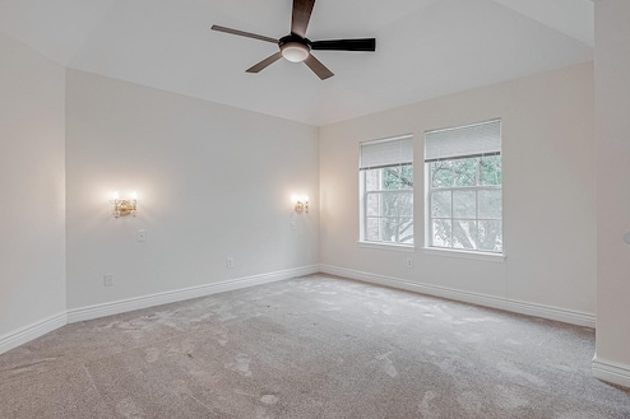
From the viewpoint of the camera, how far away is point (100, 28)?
11.2 ft

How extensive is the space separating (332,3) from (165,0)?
1.68 metres

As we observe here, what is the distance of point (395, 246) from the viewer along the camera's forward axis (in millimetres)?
5043

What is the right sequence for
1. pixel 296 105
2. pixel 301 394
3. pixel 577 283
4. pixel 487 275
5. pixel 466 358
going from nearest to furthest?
pixel 301 394, pixel 466 358, pixel 577 283, pixel 487 275, pixel 296 105

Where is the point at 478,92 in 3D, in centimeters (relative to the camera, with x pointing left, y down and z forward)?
(-203, -145, 407)

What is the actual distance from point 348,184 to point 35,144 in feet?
13.4

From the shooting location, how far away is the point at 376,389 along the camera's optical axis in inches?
89.2

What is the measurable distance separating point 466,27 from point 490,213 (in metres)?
2.16

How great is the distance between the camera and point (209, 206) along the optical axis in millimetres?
4792

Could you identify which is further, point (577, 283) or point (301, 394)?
point (577, 283)

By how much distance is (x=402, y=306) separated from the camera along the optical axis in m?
4.09

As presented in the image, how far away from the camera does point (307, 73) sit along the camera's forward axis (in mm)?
4839

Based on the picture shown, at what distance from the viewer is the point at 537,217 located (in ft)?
12.0

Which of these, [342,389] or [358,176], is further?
[358,176]

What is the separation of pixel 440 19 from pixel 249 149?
3092mm

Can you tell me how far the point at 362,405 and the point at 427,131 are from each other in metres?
3.66

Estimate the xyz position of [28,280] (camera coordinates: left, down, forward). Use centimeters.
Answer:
(273, 68, 327)

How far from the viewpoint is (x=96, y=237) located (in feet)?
12.8

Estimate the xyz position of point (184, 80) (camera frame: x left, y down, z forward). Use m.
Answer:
(1.67, -1.66, 4.31)

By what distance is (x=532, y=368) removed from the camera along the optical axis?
2506 mm

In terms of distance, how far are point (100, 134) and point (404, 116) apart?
3.94 meters

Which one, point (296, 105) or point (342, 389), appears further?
point (296, 105)

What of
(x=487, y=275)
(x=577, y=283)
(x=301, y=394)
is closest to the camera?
(x=301, y=394)
